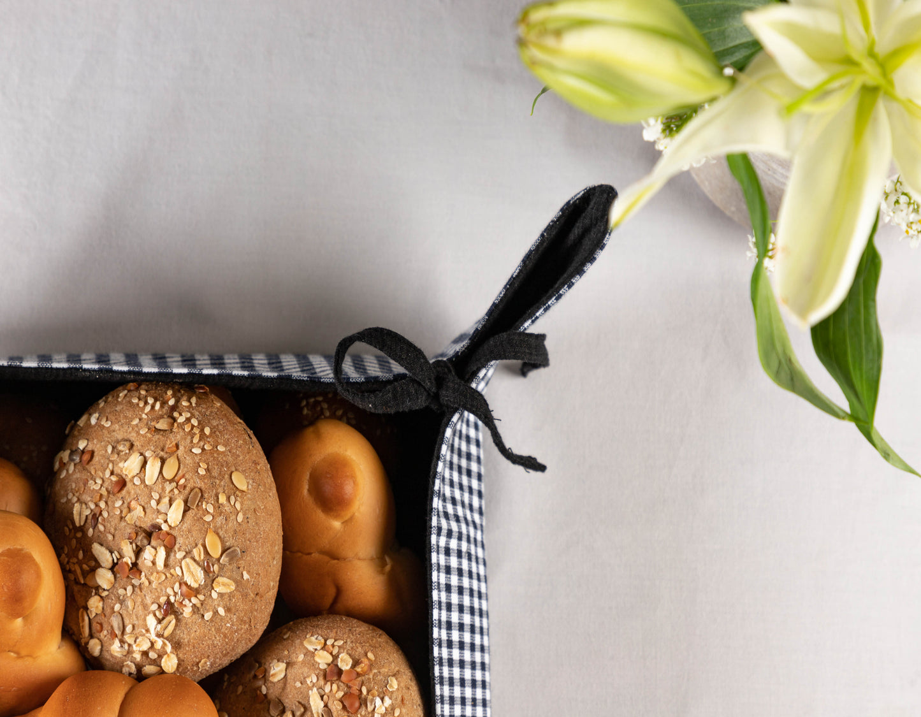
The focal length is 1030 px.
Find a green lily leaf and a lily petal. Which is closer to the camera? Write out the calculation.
Green lily leaf: at (768, 306), depth ≈ 36.3 cm
Lily petal: at (831, 206), depth ≈ 31.1 cm
Compare the depths: 31.1 < 36.3
Answer: lily petal
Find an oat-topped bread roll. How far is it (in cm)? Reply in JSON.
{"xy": [165, 532], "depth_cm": 43.6}
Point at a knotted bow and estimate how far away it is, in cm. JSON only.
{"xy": [441, 378], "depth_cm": 47.7}
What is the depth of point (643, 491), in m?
0.582
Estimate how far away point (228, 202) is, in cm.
57.9
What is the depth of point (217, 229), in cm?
57.6
